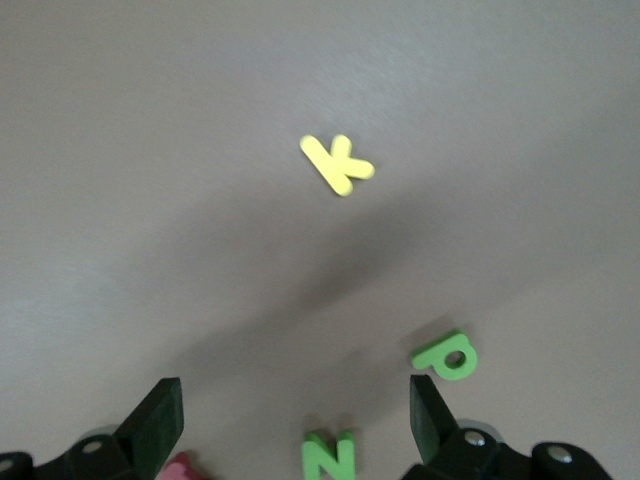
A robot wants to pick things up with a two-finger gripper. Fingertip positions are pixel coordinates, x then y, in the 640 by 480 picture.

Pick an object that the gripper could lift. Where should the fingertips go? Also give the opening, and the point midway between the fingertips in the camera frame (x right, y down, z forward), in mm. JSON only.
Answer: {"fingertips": [[424, 323], [463, 391]], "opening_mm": 47, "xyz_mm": [67, 64, 211]}

